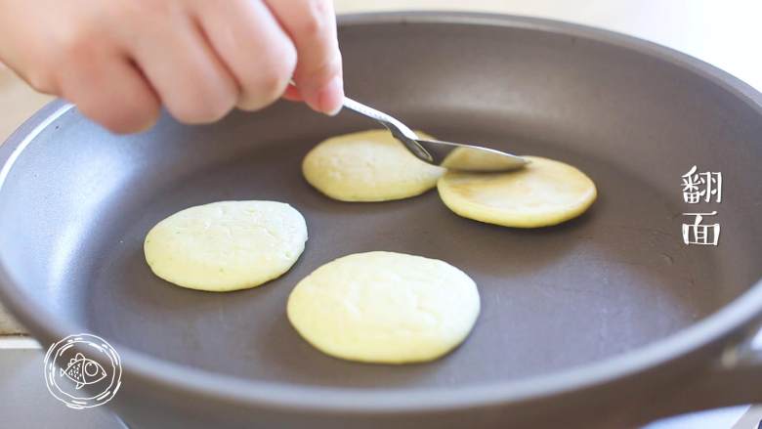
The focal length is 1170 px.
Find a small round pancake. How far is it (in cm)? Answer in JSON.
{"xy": [385, 307], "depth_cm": 37.5}
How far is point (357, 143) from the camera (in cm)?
48.9
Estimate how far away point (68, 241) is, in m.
0.428
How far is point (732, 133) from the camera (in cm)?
43.7
